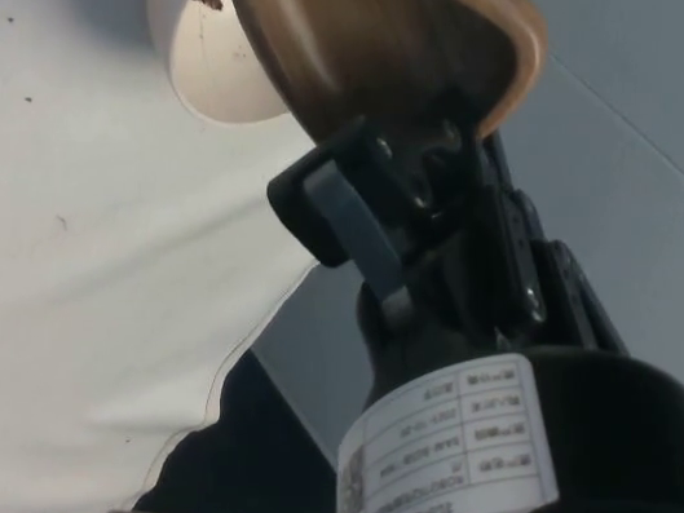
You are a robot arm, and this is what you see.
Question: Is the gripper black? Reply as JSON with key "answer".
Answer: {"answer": "yes"}

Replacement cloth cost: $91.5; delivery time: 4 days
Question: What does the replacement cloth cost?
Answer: $91.5

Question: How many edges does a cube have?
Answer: 12

Question: I need to know: is the spot at pixel column 83, row 159 nearer the camera than the spot at pixel column 652, row 96 is? Answer yes or no.
Answer: Yes.

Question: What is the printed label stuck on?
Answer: The black robot wrist.

Question: Is the spot at pixel column 241, row 177 nearer to the point the photo was taken from than the spot at pixel column 658, row 119? Answer yes or no.
Answer: Yes.

Question: Guess how far the bowl @ column 207, row 51 is from the lens. Roughly is fine. Tell me briefly.
Answer: The bowl @ column 207, row 51 sits about 0.38 m away.

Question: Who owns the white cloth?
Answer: Can't tell from the photo.

